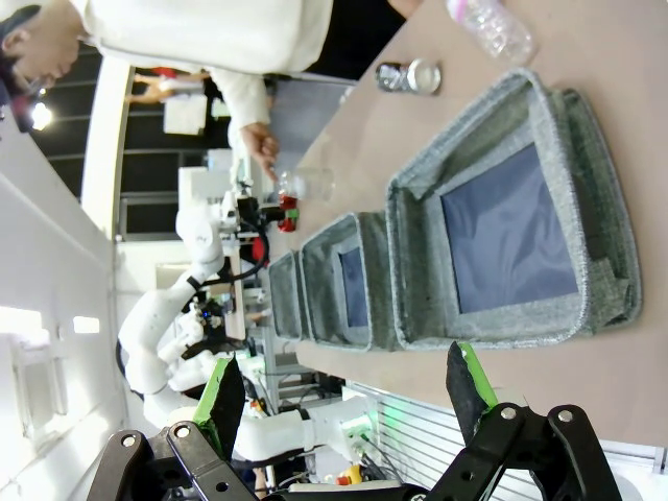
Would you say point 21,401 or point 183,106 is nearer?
point 21,401

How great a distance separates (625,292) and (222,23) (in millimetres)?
753

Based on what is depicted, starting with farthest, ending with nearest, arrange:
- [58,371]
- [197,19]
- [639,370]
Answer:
[58,371]
[197,19]
[639,370]

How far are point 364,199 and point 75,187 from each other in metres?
5.63

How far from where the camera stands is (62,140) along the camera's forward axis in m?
4.52

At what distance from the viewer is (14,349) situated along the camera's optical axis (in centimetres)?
191.1

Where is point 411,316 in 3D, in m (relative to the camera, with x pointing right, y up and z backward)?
(0.102, -0.073, -0.478)

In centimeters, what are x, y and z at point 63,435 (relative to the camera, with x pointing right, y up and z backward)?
(-224.1, -146.9, -236.6)

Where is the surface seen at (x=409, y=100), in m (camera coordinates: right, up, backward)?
(0.122, 0.249, -0.555)

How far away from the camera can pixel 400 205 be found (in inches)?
19.60

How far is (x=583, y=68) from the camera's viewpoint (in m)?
0.27

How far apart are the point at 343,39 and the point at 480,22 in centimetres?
44.9

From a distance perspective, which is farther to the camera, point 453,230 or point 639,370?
point 453,230

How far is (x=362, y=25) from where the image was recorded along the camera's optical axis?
0.69 m

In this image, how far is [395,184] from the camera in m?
0.49

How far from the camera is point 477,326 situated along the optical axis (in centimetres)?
42.6

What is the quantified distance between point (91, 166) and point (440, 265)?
592.8 cm

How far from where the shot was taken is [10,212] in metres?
2.04

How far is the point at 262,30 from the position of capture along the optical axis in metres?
0.64

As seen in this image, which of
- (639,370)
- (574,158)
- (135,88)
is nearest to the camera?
(639,370)

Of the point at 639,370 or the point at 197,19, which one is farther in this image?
the point at 197,19

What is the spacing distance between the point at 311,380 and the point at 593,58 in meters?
2.78

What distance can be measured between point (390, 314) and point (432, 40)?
0.41 meters
